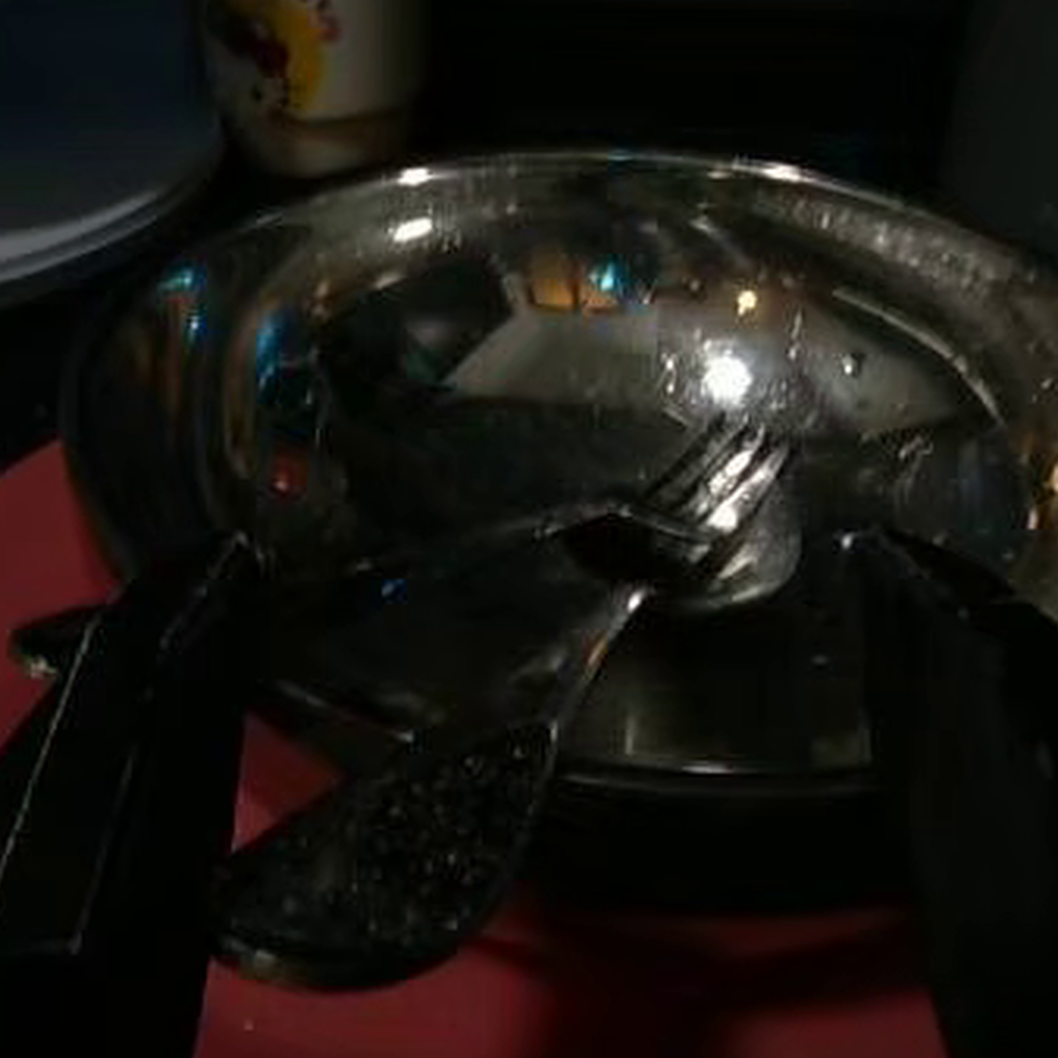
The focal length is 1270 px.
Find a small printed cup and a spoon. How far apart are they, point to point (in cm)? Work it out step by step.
Small printed cup: pixel (311, 26), depth ~ 43.0 cm
Spoon: pixel (458, 759), depth ~ 10.6 cm
Difference in the image plane ~ 16.7 cm
Depth difference = 43.0 - 10.6 = 32.4 cm
Distance = sqrt(difference in the image plane**2 + depth difference**2) = sqrt(16.7**2 + 32.4**2) = 36.5 cm
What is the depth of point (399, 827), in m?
0.099
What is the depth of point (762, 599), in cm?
17.0
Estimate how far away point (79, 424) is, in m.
0.176
